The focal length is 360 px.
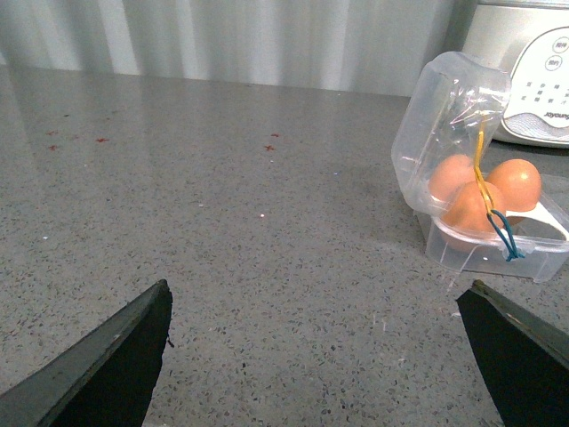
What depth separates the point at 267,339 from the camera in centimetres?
20.8

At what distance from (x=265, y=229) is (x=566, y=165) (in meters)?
0.42

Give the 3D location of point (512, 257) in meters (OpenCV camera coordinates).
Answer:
(0.156, 0.026, 0.240)

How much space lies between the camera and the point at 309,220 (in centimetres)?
31.6

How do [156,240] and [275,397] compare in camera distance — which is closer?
[275,397]

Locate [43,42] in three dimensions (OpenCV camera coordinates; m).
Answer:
(-0.515, -0.377, 0.750)

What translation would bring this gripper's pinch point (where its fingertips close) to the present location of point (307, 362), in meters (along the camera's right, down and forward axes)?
(0.004, 0.058, 0.094)

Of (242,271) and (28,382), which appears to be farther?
(242,271)

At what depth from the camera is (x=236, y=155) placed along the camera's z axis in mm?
429

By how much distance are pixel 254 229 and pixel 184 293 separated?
88 mm

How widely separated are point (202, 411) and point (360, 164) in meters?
0.33

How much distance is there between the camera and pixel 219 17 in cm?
69.2

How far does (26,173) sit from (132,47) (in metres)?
0.49

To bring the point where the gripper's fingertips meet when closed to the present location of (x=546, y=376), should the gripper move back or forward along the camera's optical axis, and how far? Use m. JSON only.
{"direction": "back", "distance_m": 0.029}

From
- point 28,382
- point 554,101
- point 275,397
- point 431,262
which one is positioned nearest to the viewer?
point 28,382

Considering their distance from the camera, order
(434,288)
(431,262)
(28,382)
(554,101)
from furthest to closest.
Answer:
(554,101) > (431,262) > (434,288) > (28,382)

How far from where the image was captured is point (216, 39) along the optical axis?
715mm

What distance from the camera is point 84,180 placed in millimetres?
357

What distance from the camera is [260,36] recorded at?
2.311ft

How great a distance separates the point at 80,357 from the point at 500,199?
269 millimetres

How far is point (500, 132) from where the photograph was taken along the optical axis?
0.48 metres

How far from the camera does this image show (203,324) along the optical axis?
0.21m

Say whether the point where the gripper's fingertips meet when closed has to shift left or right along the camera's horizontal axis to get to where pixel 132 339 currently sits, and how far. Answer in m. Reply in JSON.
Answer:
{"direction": "left", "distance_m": 0.042}

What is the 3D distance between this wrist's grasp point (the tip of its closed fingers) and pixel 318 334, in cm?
12.1

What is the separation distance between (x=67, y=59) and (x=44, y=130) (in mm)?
406

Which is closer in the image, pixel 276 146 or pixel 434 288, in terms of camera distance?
pixel 434 288

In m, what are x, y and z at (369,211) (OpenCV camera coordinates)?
(0.080, -0.007, 0.334)
